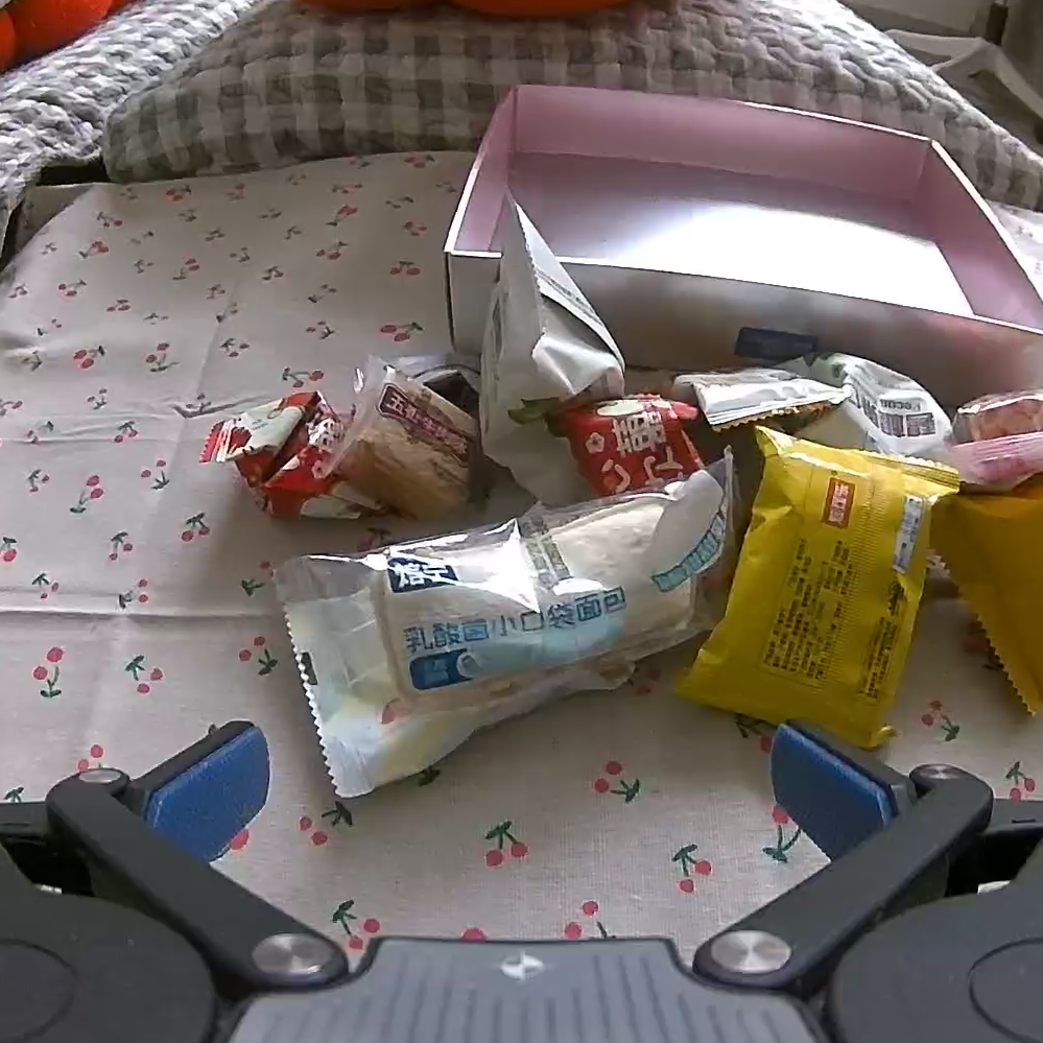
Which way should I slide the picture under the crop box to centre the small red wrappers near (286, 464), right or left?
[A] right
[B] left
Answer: A
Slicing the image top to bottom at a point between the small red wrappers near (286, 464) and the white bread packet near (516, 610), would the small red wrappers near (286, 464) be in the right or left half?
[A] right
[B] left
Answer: B
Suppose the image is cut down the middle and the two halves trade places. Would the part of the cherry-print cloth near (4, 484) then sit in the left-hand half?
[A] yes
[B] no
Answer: B
